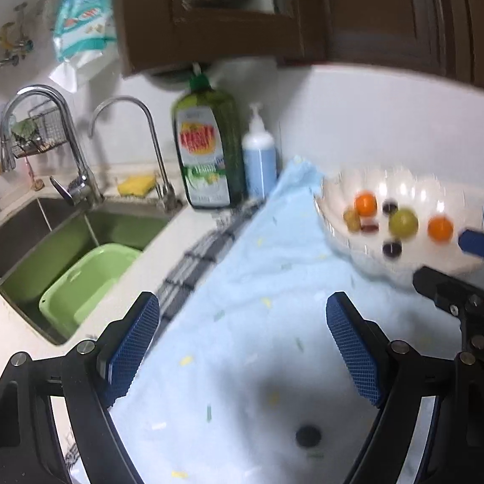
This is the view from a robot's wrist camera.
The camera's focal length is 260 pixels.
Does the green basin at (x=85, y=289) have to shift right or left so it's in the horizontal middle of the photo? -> right
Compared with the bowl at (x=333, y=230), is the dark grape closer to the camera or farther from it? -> closer
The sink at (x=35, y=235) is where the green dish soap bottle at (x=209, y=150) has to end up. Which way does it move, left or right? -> left
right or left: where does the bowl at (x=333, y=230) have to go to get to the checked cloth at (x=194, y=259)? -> left
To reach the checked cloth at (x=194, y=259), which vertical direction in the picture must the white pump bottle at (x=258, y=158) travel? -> down
